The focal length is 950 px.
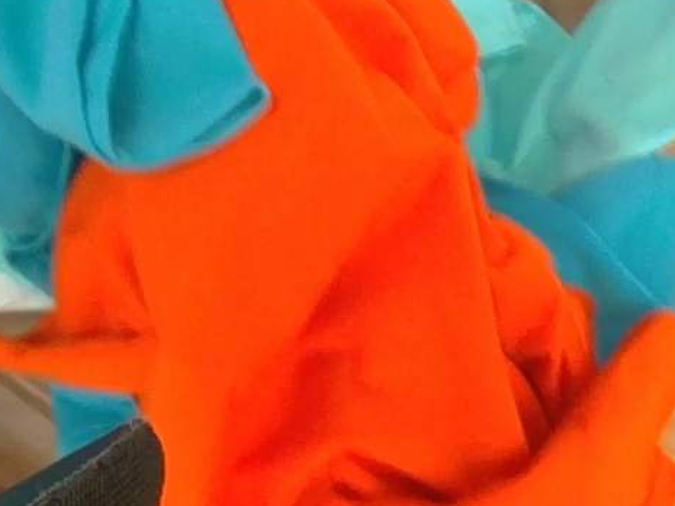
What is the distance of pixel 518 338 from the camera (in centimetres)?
28.6

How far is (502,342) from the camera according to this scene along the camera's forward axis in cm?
28.2

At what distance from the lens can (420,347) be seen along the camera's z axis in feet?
0.897

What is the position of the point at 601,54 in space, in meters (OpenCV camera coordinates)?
(0.108, -0.081, 0.383)

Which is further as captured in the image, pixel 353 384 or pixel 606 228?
pixel 606 228

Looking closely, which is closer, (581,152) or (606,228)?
(606,228)

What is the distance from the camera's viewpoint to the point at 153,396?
29.9cm

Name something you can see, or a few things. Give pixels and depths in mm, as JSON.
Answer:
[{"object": "mint shirt", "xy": [649, 47], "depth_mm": 366}, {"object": "orange shirt", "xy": [366, 339], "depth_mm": 276}, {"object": "orange cloth", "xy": [431, 448], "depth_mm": 272}]

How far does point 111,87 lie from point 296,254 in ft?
0.219

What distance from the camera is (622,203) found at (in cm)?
33.6

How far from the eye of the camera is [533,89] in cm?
41.2

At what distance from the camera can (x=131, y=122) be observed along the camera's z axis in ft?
0.865

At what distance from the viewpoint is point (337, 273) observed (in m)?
0.276

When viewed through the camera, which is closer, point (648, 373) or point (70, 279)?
point (648, 373)

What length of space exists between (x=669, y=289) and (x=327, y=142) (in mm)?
152

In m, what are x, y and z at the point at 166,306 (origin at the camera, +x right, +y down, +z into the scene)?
(-0.049, 0.016, 0.283)

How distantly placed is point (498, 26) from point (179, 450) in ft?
0.807

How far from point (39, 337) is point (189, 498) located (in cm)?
9.2
